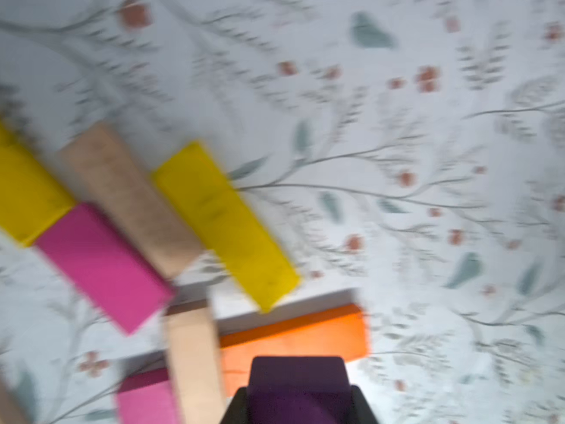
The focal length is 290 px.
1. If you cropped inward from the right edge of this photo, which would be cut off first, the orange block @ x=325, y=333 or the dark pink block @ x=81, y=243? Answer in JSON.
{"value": "the orange block"}
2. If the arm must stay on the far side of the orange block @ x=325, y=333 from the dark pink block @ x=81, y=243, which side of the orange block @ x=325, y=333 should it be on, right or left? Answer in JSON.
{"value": "right"}
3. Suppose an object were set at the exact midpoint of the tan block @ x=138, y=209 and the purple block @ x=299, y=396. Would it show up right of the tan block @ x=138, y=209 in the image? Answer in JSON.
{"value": "yes"}
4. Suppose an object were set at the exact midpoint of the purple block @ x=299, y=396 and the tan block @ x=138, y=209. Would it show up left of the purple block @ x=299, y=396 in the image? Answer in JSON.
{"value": "yes"}
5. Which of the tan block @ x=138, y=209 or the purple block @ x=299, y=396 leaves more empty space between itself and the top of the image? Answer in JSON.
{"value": "the purple block"}
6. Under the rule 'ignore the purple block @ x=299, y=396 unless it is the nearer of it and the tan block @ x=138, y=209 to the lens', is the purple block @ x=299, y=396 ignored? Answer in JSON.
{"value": "no"}
